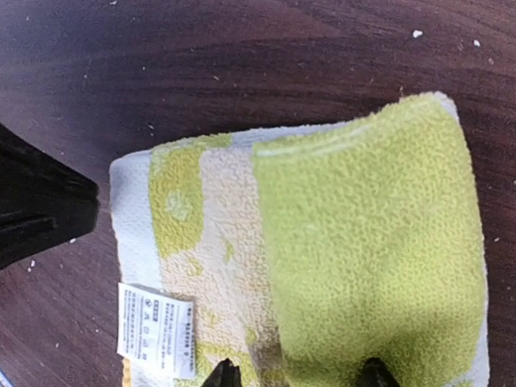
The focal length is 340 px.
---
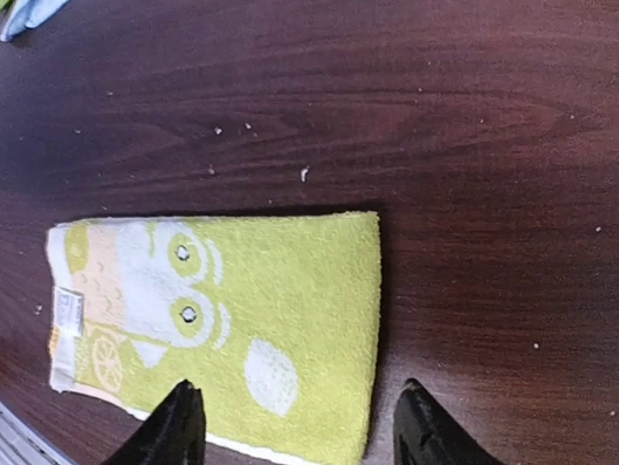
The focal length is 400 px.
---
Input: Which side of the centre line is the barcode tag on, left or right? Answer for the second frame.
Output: left
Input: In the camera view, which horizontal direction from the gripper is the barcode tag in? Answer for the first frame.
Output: left
